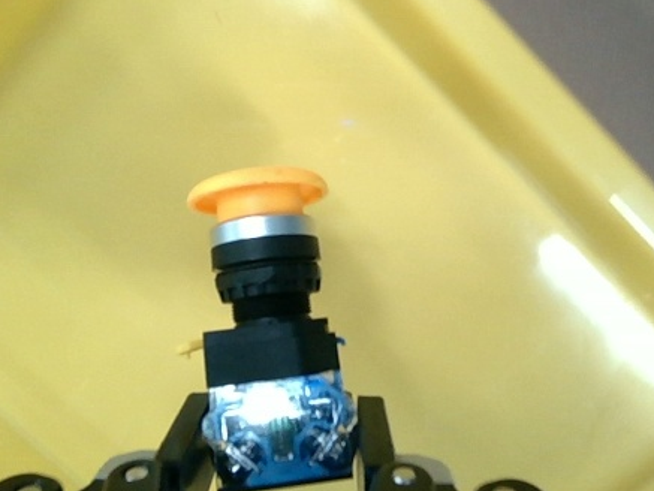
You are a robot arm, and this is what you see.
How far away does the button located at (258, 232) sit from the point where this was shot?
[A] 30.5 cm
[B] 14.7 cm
B
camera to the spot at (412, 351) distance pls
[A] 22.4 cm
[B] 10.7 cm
A
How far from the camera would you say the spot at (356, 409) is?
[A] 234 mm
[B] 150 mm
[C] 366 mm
B
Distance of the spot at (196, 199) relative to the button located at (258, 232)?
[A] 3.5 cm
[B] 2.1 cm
B
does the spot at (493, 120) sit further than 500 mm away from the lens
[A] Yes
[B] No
B
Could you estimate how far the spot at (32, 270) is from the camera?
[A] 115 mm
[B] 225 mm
B
